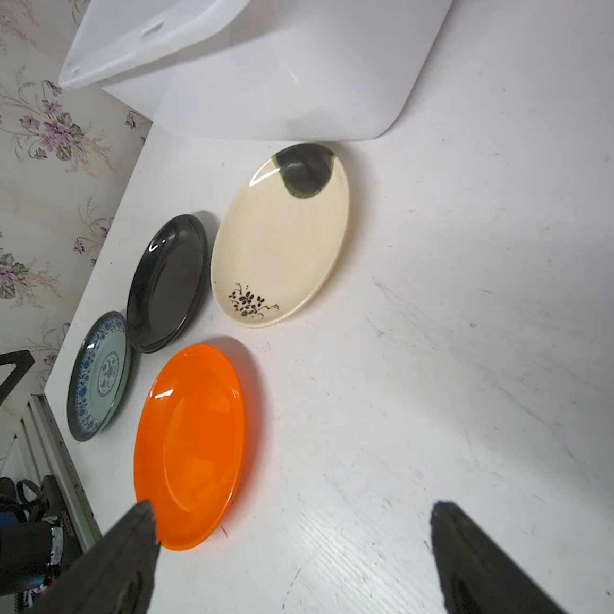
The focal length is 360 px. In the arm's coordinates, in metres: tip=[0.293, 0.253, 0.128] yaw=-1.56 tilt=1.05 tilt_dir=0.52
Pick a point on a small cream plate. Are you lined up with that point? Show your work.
Small cream plate: at (282, 231)
Going straight down, the gripper lands at: (440, 497)
Gap right in the picture ≈ -0.102 m
Gap up in the picture ≈ 0.192 m
Picture right, in the arm's axes = (cos(yaw), sin(yaw)) = (cos(-1.56), sin(-1.56)) = (0.011, -1.000)
Picture up, in the arm's axes = (-sin(yaw), cos(yaw)) = (1.000, 0.011)
Move = gap right × picture right + gap up × picture up = -0.102 × (0.011, -1.000) + 0.192 × (1.000, 0.011) = (0.191, 0.104) m
New position = tip + move = (0.293, 0.253) + (0.191, 0.104) = (0.484, 0.357) m
Distance to move = √(0.191² + 0.104²) = 0.217 m
Lined up (within 0.02 m)? 0.217 ≥ 0.02, so no
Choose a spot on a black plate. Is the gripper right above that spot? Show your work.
Black plate: at (172, 273)
Going straight down, the gripper lands at: (440, 497)
Gap right in the picture ≈ -0.265 m
Gap up in the picture ≈ 0.209 m
Picture right, in the arm's axes = (cos(yaw), sin(yaw)) = (cos(-1.56), sin(-1.56)) = (0.011, -1.000)
Picture up, in the arm's axes = (-sin(yaw), cos(yaw)) = (1.000, 0.011)
Move = gap right × picture right + gap up × picture up = -0.265 × (0.011, -1.000) + 0.209 × (1.000, 0.011) = (0.206, 0.267) m
New position = tip + move = (0.293, 0.253) + (0.206, 0.267) = (0.499, 0.520) m
Distance to move = √(0.206² + 0.267²) = 0.337 m
Lined up (within 0.02 m)? 0.337 ≥ 0.02, so no
